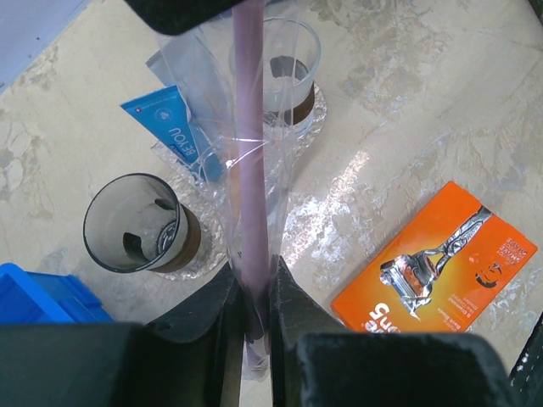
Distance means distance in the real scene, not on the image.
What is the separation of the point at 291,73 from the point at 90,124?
278mm

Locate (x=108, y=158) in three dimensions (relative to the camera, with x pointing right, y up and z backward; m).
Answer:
(-0.213, 0.061, -0.415)

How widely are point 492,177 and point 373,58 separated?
0.198 meters

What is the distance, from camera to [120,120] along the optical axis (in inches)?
16.88

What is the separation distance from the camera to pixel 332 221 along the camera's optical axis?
1.172ft

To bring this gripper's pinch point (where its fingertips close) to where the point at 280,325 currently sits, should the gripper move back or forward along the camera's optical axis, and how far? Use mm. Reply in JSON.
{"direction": "back", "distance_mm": 76}

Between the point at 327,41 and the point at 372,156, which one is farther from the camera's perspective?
the point at 327,41

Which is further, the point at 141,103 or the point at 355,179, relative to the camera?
the point at 355,179

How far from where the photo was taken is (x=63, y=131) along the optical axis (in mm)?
436

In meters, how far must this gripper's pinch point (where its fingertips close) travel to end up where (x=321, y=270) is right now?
0.208

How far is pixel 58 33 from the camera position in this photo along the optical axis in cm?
48.7

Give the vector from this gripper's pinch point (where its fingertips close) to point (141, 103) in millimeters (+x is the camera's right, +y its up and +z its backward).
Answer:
(-94, 102, -98)

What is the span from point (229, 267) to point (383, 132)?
31.3 cm

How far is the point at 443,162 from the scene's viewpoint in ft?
1.183

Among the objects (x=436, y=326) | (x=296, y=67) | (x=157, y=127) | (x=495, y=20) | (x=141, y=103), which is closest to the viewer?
(x=141, y=103)

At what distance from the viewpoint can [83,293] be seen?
35.4 cm

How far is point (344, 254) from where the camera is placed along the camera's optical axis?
34.6 centimetres

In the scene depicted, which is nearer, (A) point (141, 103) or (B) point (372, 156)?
(A) point (141, 103)

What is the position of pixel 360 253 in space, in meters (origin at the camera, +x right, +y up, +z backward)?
(0.087, -0.050, -0.344)

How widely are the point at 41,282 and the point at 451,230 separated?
38.8 cm

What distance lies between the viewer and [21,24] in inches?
18.82

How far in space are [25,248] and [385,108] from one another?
46.2cm

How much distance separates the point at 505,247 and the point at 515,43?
257 mm

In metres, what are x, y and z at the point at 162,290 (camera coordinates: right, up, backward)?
(-0.125, -0.092, -0.359)

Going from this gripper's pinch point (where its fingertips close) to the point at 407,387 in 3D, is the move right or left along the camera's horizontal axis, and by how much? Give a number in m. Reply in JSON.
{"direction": "right", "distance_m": 0.020}

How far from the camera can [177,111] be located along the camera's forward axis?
263mm

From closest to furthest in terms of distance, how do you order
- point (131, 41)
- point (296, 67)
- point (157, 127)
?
1. point (157, 127)
2. point (296, 67)
3. point (131, 41)
